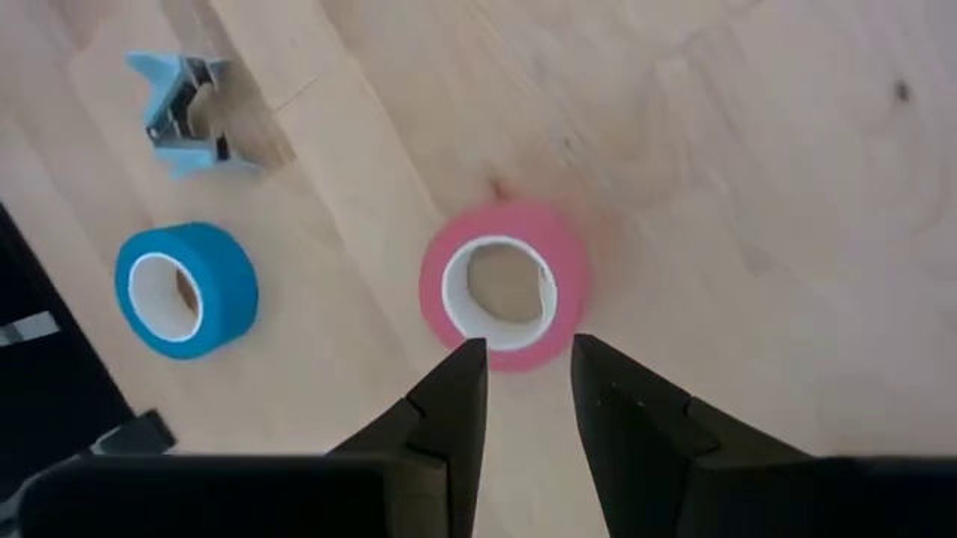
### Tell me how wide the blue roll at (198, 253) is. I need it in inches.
2.5 inches

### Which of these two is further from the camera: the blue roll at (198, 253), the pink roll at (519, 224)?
the blue roll

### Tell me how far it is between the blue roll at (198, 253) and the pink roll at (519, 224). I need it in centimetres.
14.4 centimetres

